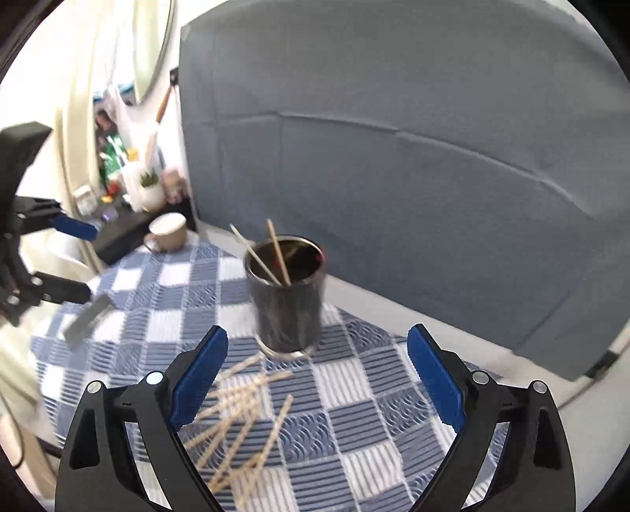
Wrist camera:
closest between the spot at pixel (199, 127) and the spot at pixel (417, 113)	the spot at pixel (417, 113)
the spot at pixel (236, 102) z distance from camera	0.397m
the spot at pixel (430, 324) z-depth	0.421m
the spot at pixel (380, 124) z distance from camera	0.293m
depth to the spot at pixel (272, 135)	0.398m
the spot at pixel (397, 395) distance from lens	0.313m
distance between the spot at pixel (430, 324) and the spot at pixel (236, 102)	0.585m
